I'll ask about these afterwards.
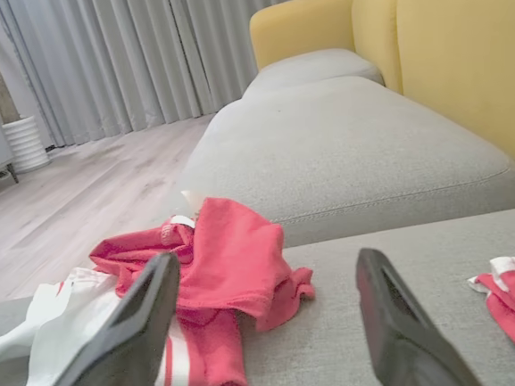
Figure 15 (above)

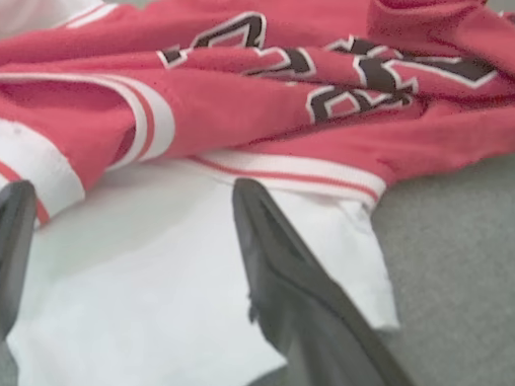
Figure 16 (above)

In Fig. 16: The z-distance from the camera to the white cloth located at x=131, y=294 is 152mm.
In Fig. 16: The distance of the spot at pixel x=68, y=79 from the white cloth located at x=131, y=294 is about 82mm.
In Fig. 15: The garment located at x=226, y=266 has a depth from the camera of 304mm.
